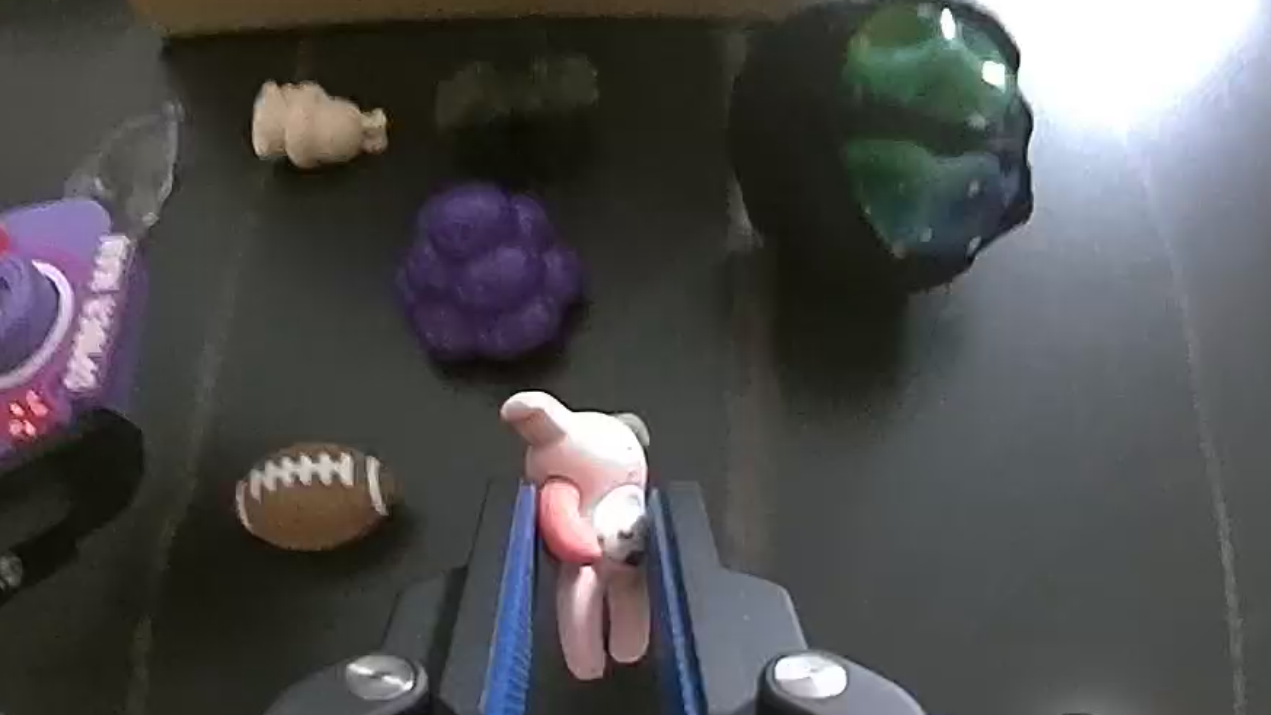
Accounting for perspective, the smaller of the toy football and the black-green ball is the toy football.
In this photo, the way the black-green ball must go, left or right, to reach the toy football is left.
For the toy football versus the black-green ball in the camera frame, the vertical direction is down.
